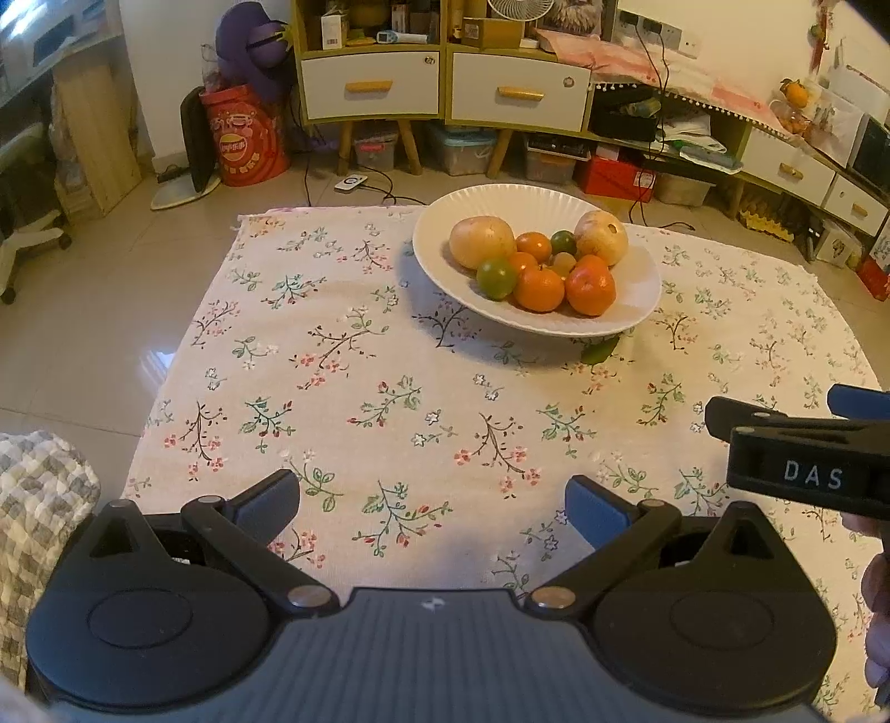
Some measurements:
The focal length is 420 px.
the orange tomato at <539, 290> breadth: 3.6 cm.
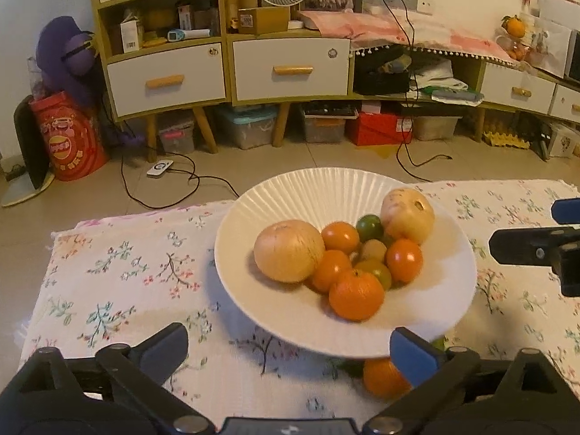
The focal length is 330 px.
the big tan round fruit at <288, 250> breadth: 4.7 cm.
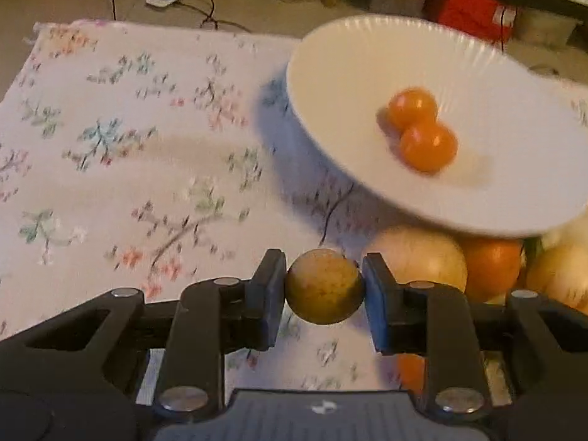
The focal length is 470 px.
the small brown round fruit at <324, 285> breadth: 2.5 cm.
